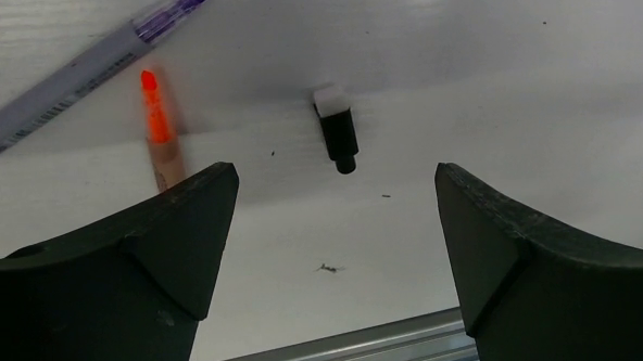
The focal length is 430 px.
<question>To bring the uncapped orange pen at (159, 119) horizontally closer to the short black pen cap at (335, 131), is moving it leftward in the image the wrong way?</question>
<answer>Yes.</answer>
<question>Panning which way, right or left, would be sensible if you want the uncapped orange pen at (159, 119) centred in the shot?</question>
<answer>Left.</answer>
